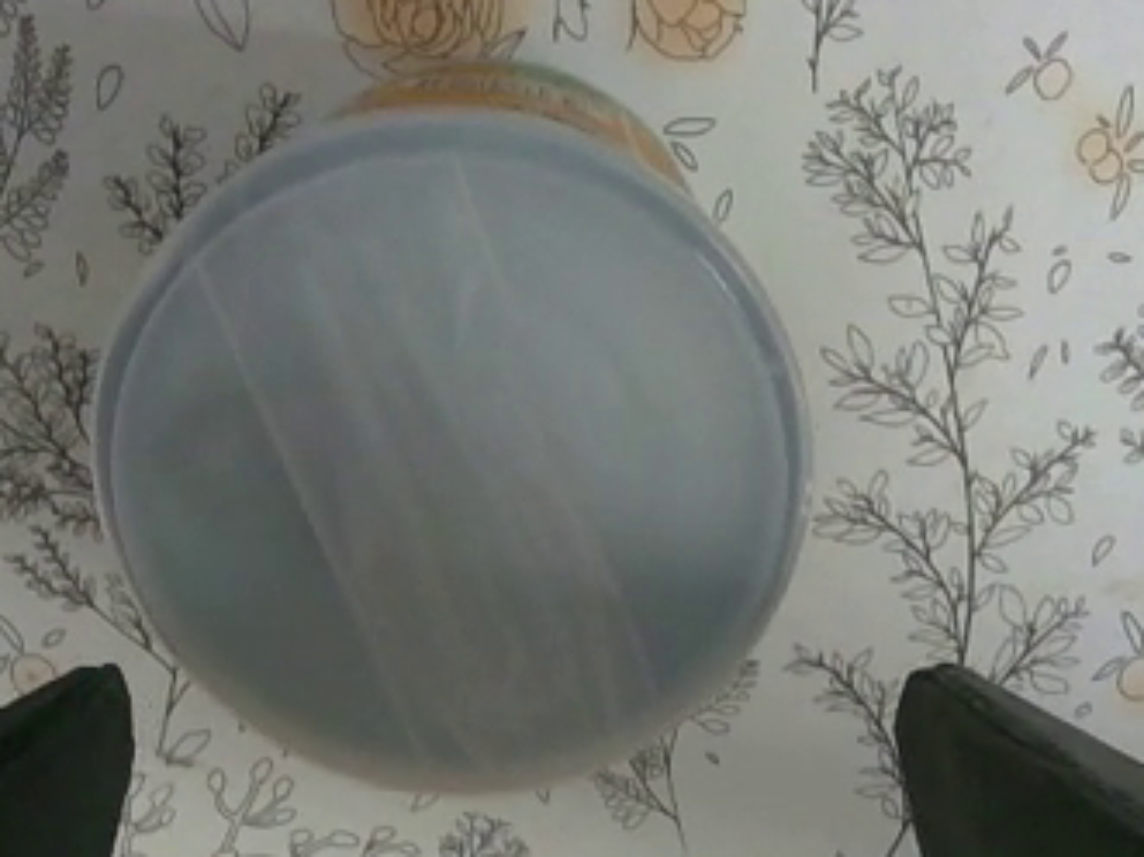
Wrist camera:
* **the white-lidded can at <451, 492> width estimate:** 7.4 centimetres
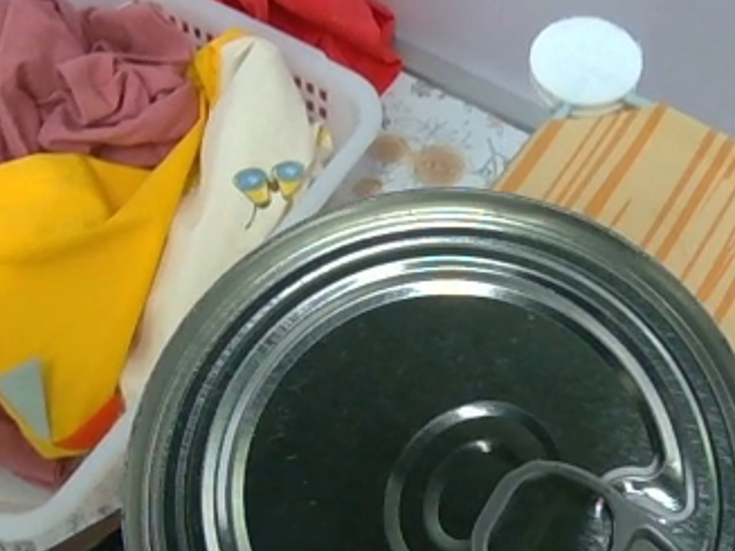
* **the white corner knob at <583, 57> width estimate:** 3.5 centimetres
